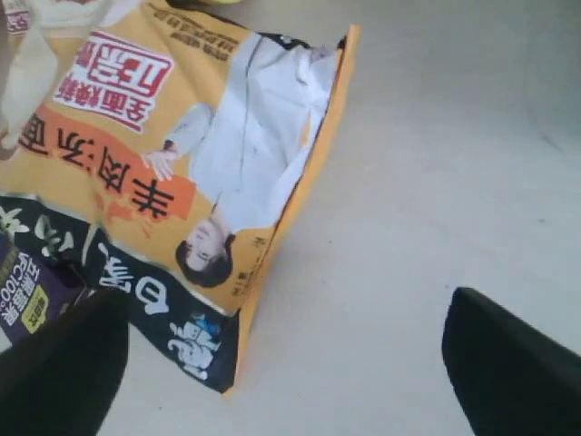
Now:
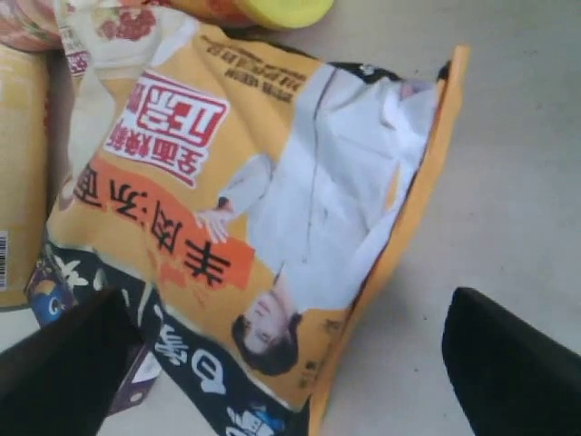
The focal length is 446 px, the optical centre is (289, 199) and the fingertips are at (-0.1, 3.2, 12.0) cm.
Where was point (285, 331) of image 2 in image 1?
[222, 250]
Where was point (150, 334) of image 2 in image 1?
[94, 271]
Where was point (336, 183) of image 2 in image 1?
[263, 127]
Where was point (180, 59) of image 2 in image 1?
[129, 21]
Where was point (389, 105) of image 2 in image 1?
[303, 67]
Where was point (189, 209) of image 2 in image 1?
[136, 152]
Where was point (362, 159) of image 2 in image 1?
[283, 107]
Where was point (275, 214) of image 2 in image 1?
[213, 153]
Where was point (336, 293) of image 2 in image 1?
[263, 215]
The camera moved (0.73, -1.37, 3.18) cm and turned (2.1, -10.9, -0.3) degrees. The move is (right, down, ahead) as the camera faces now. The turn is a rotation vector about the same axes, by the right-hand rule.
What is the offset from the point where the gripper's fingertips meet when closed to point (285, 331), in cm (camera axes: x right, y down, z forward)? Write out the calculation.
In image 1: (222, 250)
Lens distortion: small
Without the rotation = (222, 250) rotated by (-2.1, 10.9, 0.3) degrees = (307, 266)
Disparity in y = 266 − 331 = -65 px
Pixels from centre = 266 − 199 = 67 px
Depth = (focal length × move down − pixels from centre × move ahead) / disparity = (446 × (-1.37) − 67 × 3.18) / (-65) = (-611.02 − 213.06) / (-65) = -824.08 / (-65) = 12.7 cm
Right of the camera = (x − centre x) × depth / focal length = (285 − 289) × 12.7 / 446 = -0.1 cm
Down from the camera = (y − centre y) × depth / focal length = (331 − 199) × 12.7 / 446 = 3.8 cm
From the fingertips = (right, down, depth) − fingertips = (-0.1, 3.8, 12.7) − (-0.1, 3.2, 12.0) = (0.0, 0.6, 0.7) cm
Is that point where the fingertips would close? yes
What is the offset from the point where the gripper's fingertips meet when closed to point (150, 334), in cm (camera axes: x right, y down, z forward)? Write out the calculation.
In image 1: (94, 271)
Lens distortion: small
Without the rotation = (94, 271) rotated by (-2.1, 10.9, 0.3) degrees = (187, 282)
Disparity in y = 282 − 334 = -52 px
Pixels from centre = 282 − 199 = 83 px
Depth = (focal length × move down − pixels from centre × move ahead) / disparity = (446 × (-1.37) − 83 × 3.18) / (-52) = (-611.02 − 263.94) / (-52) = -874.96 / (-52) = 16.8 cm
Right of the camera = (x − centre x) × depth / focal length = (150 − 289) × 16.8 / 446 = -5.2 cm
Down from the camera = (y − centre y) × depth / focal length = (334 − 199) × 16.8 / 446 = 5.1 cm
From the fingertips = (right, down, depth) − fingertips = (-5.2, 5.1, 16.8) − (-0.1, 3.2, 12.0) = (-5.1, 1.9, 4.8) cm
Is that point where the fingertips would close? no
